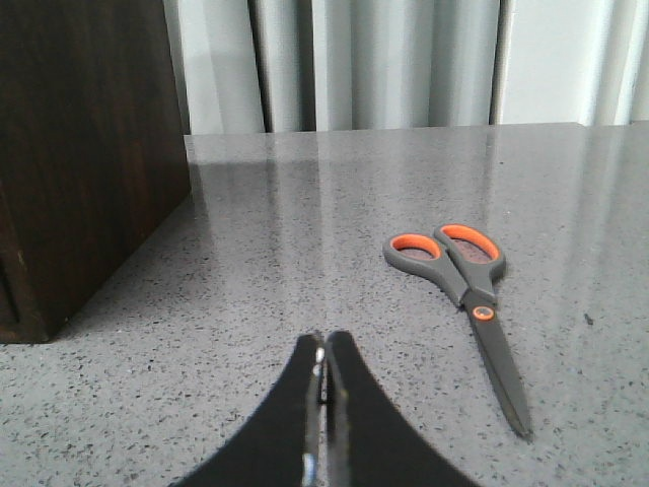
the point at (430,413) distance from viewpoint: 21.9 cm
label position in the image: No label in this image
